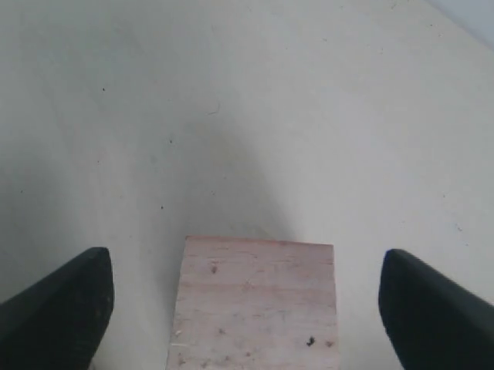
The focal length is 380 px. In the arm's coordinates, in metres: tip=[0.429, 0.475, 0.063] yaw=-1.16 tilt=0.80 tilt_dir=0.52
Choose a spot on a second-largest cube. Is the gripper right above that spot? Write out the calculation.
Second-largest cube: pixel (255, 301)
Spot straight below the gripper: (250, 283)
Error right in the image ~ 0.002 m
Error up in the image ~ -0.006 m
Image right, in the arm's axes = (cos(yaw), sin(yaw)) = (cos(-1.16), sin(-1.16)) = (0.399, -0.917)
Image up, in the arm's axes = (-sin(yaw), cos(yaw)) = (0.917, 0.399)
Move = error right * image right + error up * image up = 0.002 * (0.399, -0.917) + (-0.006) * (0.917, 0.399) = (-0.005, -0.004) m
Goal = tip + move = (0.429, 0.475) + (-0.005, -0.004) = (0.424, 0.471) m
Distance to move = sqrt((-0.005)**2 + (-0.004)**2) = 0.006 m
Lined up (within 0.02 m)? 0.006 < 0.02, so yes
